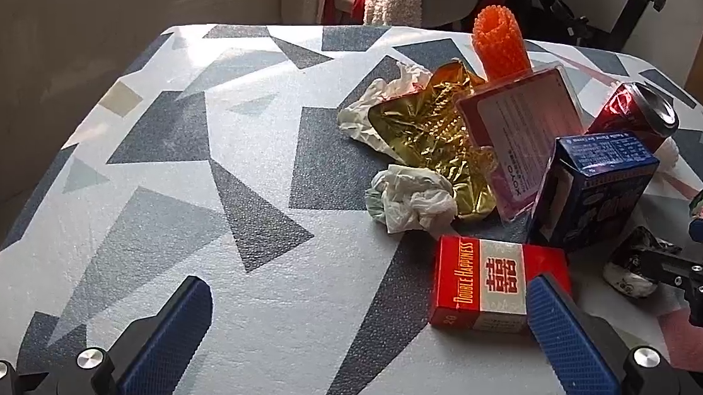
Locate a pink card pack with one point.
(526,131)
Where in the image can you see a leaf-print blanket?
I can't tell, because I don't see any leaf-print blanket.
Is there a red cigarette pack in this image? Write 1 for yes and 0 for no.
1
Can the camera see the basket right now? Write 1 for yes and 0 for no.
0
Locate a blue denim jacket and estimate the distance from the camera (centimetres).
I can't tell, because I don't see any blue denim jacket.
